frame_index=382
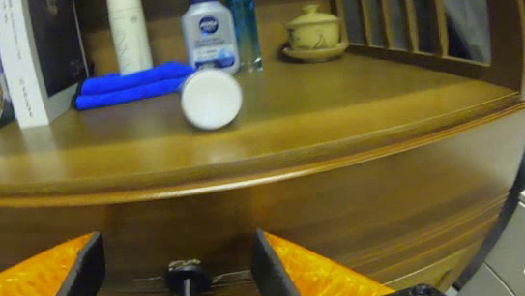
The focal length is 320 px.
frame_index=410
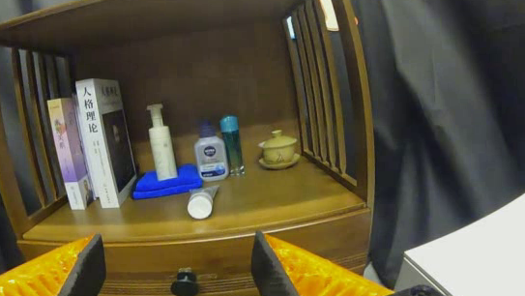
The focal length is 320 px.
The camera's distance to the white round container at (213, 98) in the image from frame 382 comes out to 0.190 m.
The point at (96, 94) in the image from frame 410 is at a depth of 0.493 m.
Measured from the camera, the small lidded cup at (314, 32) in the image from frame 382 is 0.381 m away.
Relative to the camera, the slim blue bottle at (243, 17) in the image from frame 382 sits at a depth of 0.367 m.
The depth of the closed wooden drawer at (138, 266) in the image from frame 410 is 0.401 m.
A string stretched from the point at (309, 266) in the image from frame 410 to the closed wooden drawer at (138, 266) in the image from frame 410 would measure 0.367 m.
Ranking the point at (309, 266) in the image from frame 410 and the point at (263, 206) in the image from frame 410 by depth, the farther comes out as the point at (263, 206) in the image from frame 410.
